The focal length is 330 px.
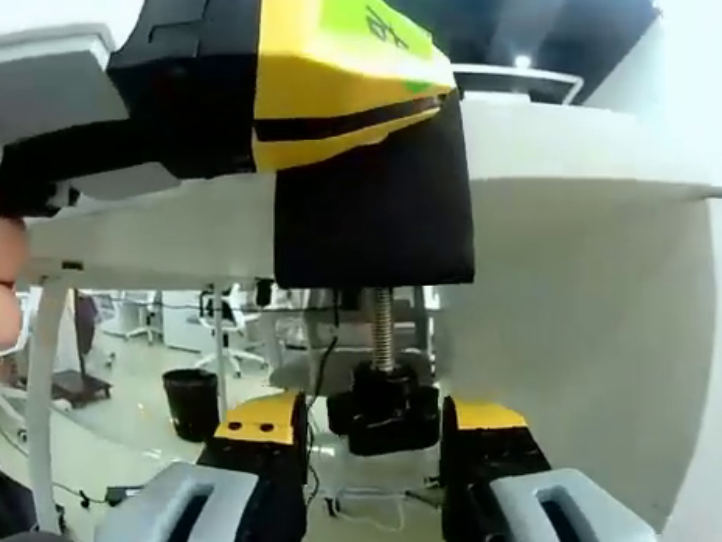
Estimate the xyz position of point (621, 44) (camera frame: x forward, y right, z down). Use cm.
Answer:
(173.1, 240.4, -202.8)

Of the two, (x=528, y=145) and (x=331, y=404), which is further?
(x=331, y=404)

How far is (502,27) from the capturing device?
217.8cm

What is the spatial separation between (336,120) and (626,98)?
341.0 centimetres

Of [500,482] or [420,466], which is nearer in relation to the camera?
[500,482]

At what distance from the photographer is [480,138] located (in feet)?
0.258

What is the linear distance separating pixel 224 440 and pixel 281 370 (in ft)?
3.067

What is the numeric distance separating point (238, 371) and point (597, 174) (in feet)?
8.392

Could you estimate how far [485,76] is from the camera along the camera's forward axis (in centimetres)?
278.7

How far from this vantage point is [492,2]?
190.1cm

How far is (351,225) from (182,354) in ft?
10.236

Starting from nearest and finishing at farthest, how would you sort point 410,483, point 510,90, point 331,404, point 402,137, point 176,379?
point 402,137, point 331,404, point 410,483, point 176,379, point 510,90

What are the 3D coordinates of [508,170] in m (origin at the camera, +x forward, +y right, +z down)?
(0.078, 0.039, -0.026)

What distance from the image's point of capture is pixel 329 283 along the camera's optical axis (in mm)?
80

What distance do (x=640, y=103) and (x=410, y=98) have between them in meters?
3.209

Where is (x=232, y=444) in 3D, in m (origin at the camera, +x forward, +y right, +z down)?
(0.074, -0.034, 0.047)

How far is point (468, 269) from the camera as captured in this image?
76mm

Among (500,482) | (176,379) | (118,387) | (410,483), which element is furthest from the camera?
(118,387)

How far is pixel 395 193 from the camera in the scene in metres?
0.077

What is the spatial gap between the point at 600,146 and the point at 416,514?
1.023 m

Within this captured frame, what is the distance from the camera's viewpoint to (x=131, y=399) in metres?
1.474

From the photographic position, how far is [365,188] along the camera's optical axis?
78 millimetres

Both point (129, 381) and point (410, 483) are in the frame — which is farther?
point (129, 381)
